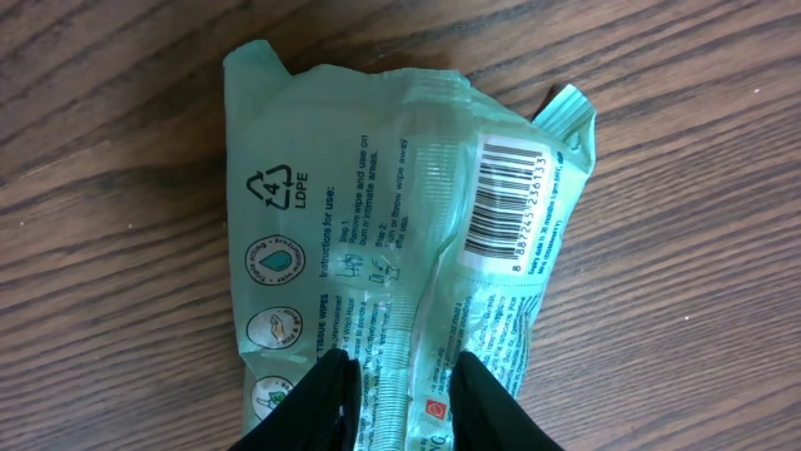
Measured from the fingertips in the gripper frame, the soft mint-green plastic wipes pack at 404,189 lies 0.1 centimeters to the right, 4.3 centimeters up and 0.6 centimeters forward.
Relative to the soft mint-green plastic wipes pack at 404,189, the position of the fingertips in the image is lower.
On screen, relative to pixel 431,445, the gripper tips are higher.
